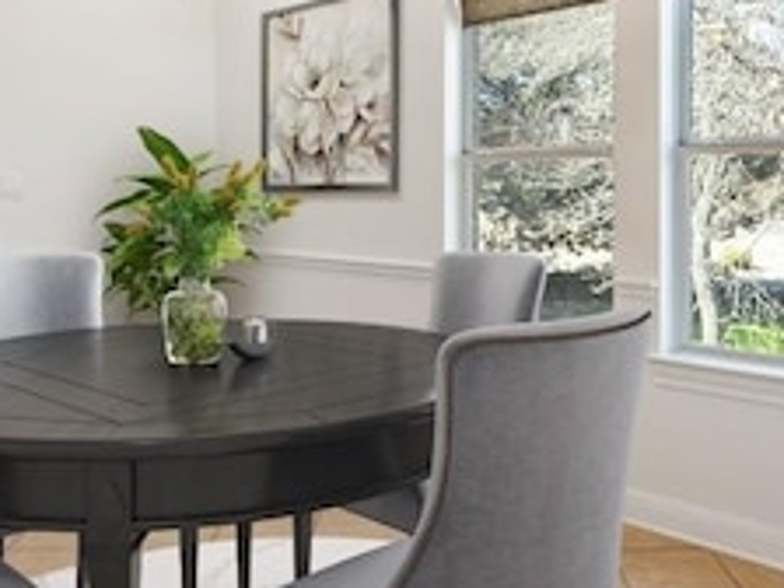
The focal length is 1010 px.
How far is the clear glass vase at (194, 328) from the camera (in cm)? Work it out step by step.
Endpoints: (194, 279), (194, 367)
Real size ≈ 19.3 cm
Size in the image = 367 − 279 = 88 px
Depth = focal length × real size / size in the image = 1010 × 19.3 / 88 = 221.5 cm
